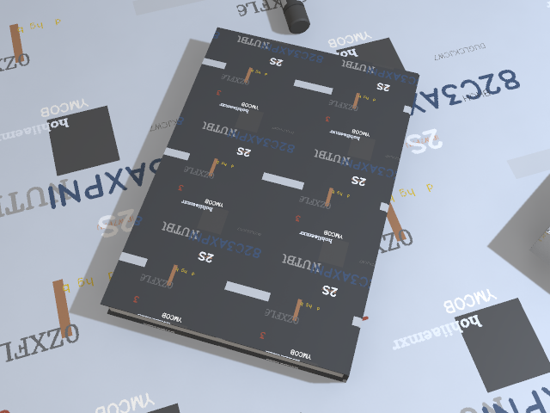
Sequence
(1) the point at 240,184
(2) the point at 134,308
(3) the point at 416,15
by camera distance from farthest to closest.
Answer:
(3) the point at 416,15
(1) the point at 240,184
(2) the point at 134,308

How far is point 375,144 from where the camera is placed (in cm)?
38.9

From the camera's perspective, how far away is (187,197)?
0.372 m

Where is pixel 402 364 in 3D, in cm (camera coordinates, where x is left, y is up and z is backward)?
(-6.7, -8.3, -34.9)

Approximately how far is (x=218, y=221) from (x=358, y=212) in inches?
3.08

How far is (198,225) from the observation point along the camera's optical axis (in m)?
0.365

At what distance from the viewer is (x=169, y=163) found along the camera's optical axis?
1.255 ft

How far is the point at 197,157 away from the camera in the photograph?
384 mm

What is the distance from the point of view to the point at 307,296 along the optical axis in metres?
0.347

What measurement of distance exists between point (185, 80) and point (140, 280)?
14.6cm

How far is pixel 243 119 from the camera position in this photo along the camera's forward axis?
1.301ft

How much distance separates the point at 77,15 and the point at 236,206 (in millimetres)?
193

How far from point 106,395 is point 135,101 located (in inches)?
7.24

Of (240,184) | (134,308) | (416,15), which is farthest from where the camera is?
(416,15)

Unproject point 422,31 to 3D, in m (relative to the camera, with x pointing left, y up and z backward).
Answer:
(-0.101, 0.119, -0.451)

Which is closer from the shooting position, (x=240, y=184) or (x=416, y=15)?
(x=240, y=184)

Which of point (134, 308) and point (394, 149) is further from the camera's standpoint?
point (394, 149)

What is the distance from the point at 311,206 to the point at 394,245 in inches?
2.12

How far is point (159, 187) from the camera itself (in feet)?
1.231

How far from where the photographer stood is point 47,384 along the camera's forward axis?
13.48 inches

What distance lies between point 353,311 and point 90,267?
14.9 cm

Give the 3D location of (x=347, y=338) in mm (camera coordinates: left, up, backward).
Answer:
(-37, -67, -337)
